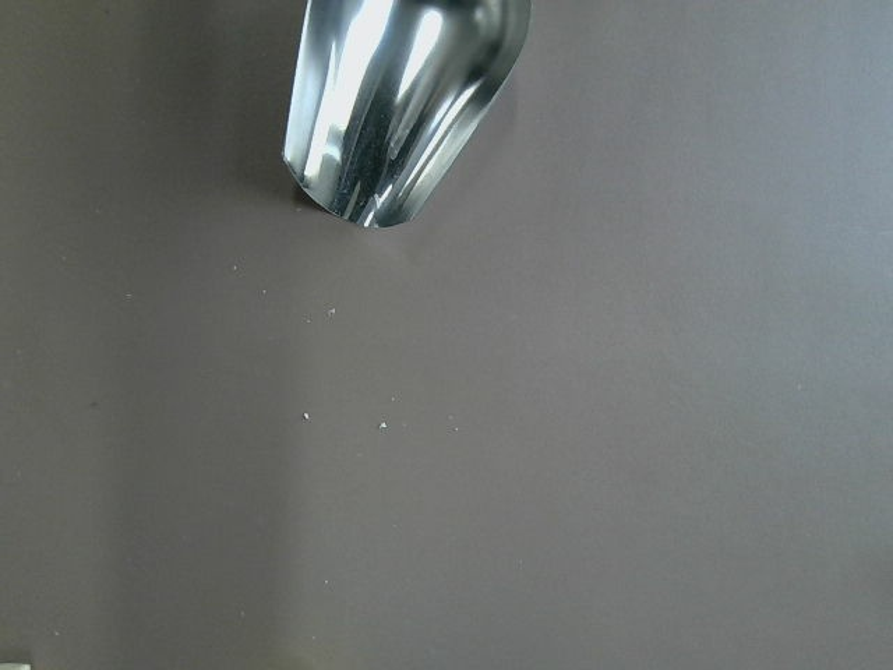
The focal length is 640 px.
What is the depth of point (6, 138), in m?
0.315
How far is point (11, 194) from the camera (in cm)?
31.7
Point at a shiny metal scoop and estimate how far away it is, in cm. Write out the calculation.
Pixel: (349, 157)
Edge pixels: (293, 89), (480, 118)
Apparent span = sqrt((480 - 293)^2 + (118 - 89)^2) = 189 px
Real span: about 9.0 cm
Depth = focal length * real span / apparent span = 640 * 9.0 / 189 = 30.5 cm
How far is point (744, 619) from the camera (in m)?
0.353
